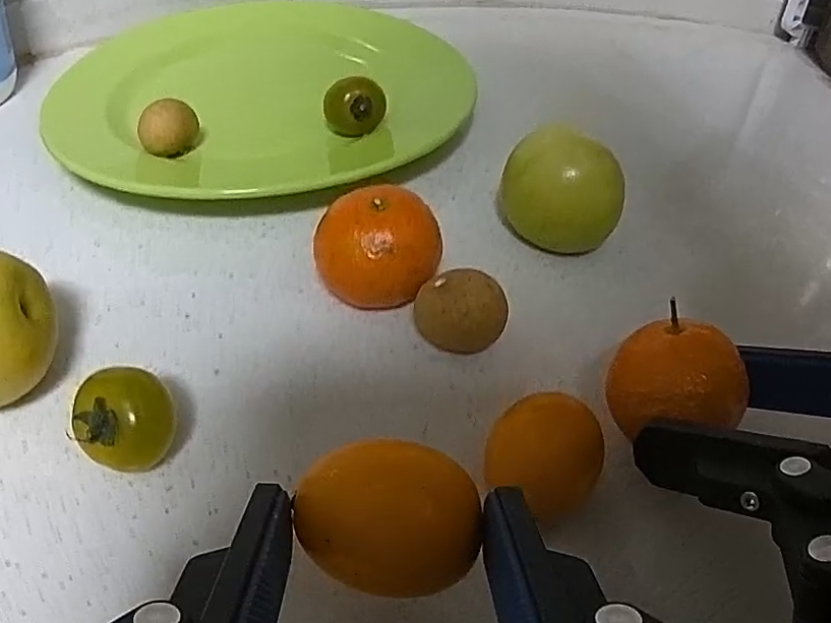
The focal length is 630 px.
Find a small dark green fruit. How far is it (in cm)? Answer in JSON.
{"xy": [355, 106], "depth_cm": 25.7}
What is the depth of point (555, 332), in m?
0.211
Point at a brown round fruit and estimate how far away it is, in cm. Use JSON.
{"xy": [459, 309], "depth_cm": 18.7}
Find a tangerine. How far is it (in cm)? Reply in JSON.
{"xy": [376, 246], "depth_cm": 19.1}
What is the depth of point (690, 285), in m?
0.234
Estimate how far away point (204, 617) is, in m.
0.078
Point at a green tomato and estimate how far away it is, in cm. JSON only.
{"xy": [123, 417], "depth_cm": 15.0}
